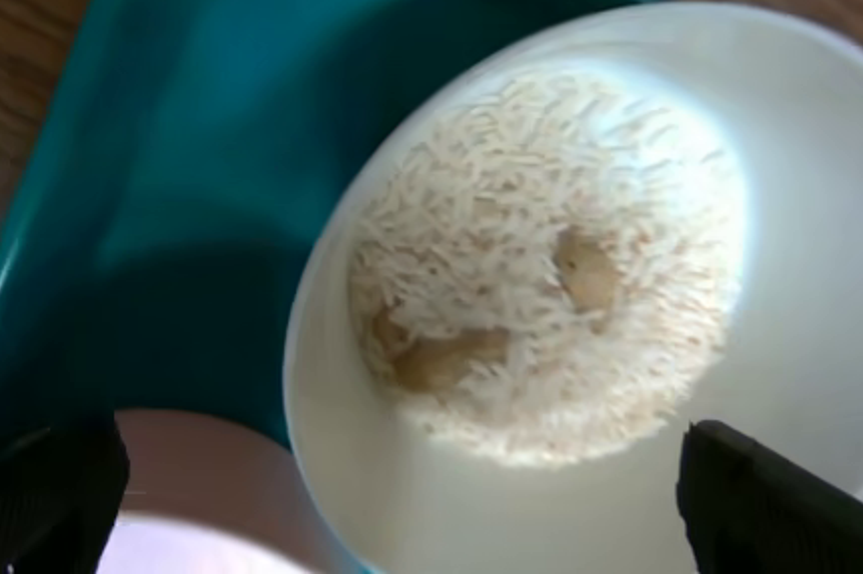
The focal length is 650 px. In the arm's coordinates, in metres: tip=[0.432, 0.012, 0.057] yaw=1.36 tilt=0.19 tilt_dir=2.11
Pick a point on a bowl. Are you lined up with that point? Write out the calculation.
Bowl: at (605, 283)
Going straight down, the gripper lands at: (368, 298)
Offset right in the picture ≈ 0.052 m
Offset up in the picture ≈ 0.002 m
Picture right, in the arm's axes = (cos(yaw), sin(yaw)) = (cos(1.36), sin(1.36)) = (0.209, 0.978)
Picture up, in the arm's axes = (-sin(yaw), cos(yaw)) = (-0.978, 0.209)
Move = offset right × picture right + offset up × picture up = 0.052 × (0.209, 0.978) + 0.002 × (-0.978, 0.209) = (0.009, 0.051) m
New position = tip + move = (0.432, 0.012) + (0.009, 0.051) = (0.441, 0.063) m
Distance to move = √(0.009² + 0.051²) = 0.052 m
Lined up (within 0.02 m)? 0.052 ≥ 0.02, so no
